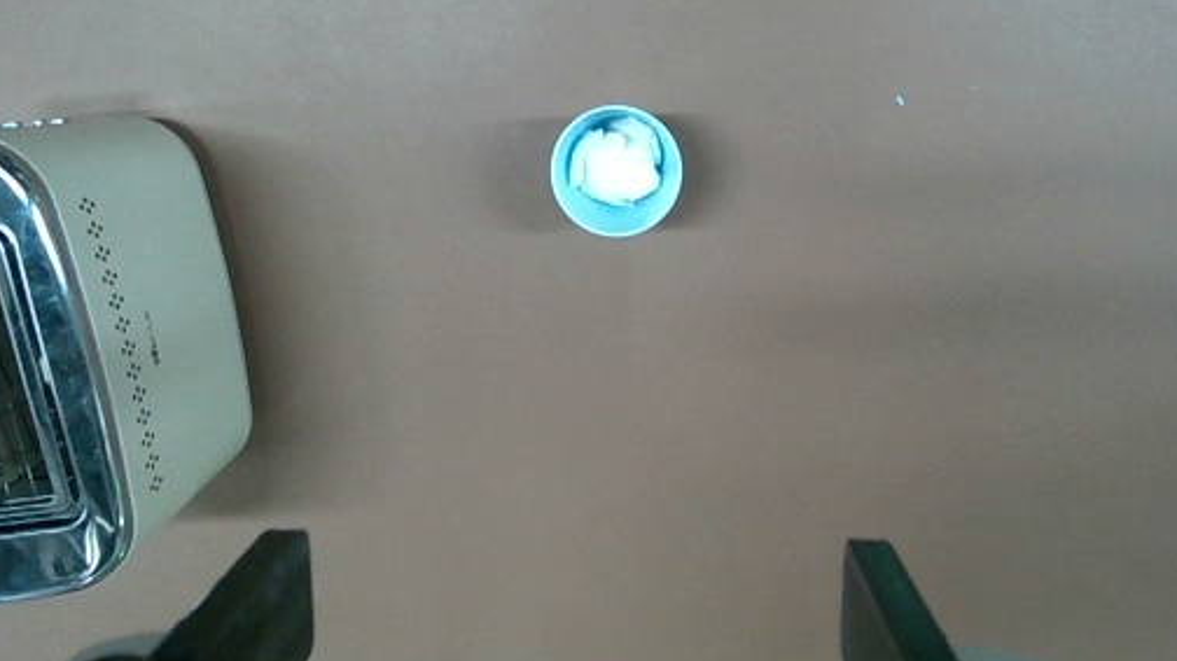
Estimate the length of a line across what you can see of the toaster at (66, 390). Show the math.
Actual size ≈ 26.5 cm
Edges: (66, 117), (66, 592)
Size in the image = 592 − 117 = 475 px
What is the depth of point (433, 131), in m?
0.610
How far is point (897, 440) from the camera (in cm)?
64.7
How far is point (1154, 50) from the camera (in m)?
0.593
